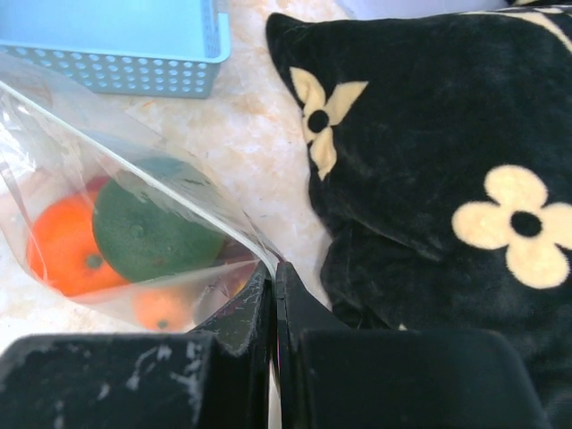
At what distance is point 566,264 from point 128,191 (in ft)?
1.095

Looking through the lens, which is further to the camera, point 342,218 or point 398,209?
point 342,218

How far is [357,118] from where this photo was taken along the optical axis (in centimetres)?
38.7

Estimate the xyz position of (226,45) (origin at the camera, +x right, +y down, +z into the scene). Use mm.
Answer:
(-63, -183, 370)

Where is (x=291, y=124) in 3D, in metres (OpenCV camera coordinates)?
(0.008, -0.125, 0.471)

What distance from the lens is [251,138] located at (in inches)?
17.59

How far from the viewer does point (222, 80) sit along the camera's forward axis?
455 mm

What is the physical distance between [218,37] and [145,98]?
0.379 feet

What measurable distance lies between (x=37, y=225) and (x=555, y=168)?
1.319 ft

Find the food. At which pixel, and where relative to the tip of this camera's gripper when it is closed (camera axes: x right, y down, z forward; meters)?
[152,232], offset (-0.072, -0.011, 0.049)

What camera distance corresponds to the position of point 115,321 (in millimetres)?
348

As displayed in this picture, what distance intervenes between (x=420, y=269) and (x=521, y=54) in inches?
8.86

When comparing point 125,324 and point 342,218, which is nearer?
point 125,324

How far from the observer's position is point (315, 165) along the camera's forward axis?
0.447 m

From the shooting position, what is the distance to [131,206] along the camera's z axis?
0.203 m

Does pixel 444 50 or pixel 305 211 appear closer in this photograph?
pixel 444 50

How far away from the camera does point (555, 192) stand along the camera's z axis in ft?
0.966

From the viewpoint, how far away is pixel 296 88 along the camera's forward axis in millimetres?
468

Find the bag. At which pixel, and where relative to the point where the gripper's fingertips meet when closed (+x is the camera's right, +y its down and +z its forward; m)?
[134,223], offset (-0.083, -0.016, 0.051)
